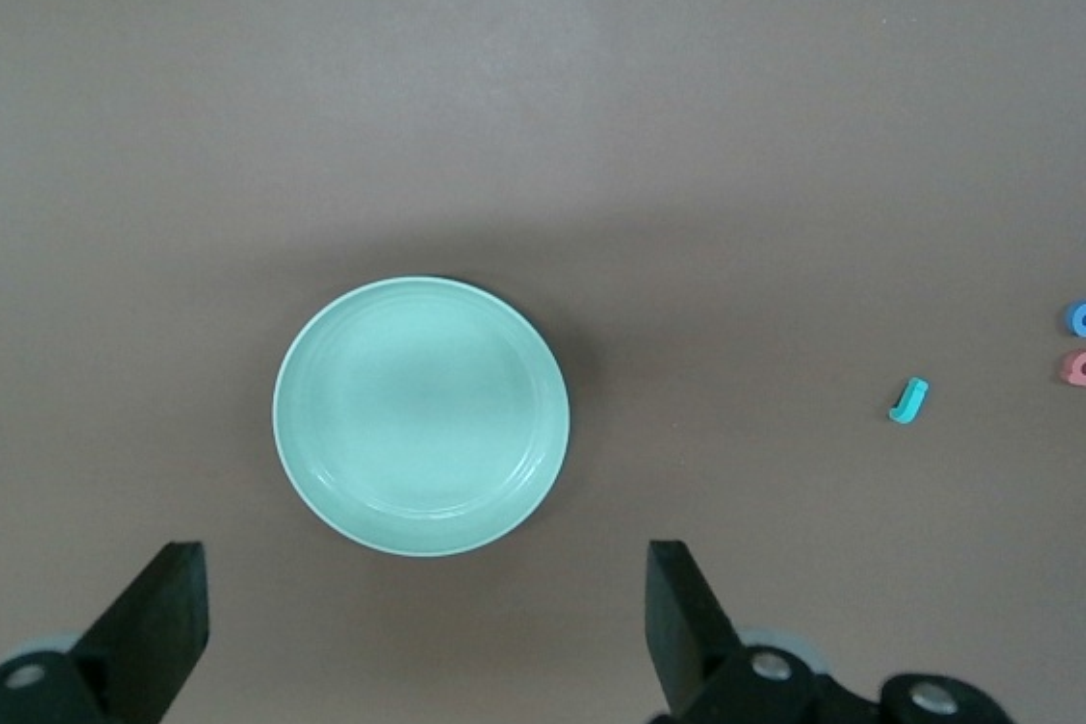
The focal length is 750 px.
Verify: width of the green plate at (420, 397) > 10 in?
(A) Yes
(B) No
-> B
